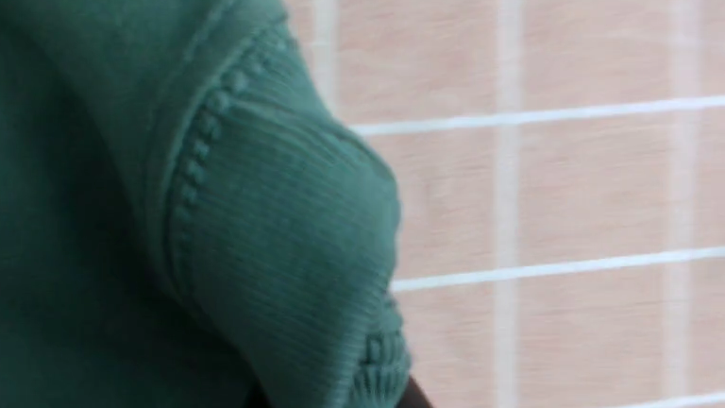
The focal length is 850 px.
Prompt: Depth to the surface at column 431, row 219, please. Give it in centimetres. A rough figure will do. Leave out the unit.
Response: 24

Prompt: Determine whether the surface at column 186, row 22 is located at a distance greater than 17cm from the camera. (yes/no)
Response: no

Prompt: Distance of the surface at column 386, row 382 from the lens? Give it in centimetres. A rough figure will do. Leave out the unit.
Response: 10

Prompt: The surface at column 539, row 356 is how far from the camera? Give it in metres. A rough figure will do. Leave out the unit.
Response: 0.25

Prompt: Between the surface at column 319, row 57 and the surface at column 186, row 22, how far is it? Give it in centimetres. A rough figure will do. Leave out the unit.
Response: 11

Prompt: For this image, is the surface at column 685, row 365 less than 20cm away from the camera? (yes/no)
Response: no

